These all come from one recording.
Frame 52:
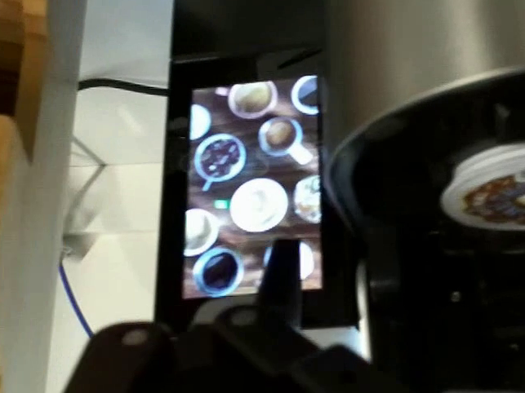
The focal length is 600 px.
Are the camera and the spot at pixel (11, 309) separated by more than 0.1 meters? yes
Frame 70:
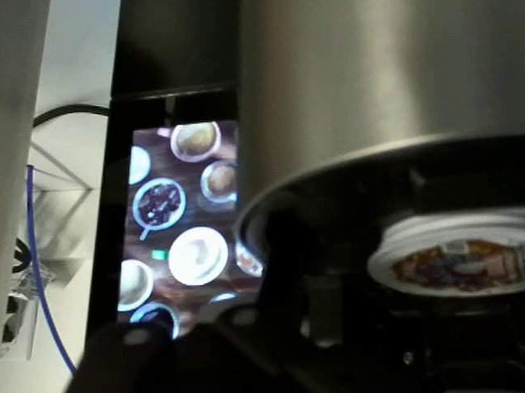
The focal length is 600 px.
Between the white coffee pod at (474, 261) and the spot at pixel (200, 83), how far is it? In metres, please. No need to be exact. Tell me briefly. Around 0.15 meters, point to point.
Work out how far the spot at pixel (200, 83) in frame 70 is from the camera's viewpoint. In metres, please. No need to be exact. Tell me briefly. Depth: 0.26 meters.
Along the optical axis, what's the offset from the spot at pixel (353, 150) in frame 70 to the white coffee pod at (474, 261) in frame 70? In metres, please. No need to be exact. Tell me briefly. 0.04 meters behind.
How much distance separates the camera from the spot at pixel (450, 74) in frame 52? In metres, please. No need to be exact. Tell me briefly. Estimated at 0.12 meters.
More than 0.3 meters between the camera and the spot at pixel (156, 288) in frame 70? no
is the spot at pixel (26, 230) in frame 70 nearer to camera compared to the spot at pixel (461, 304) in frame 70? no
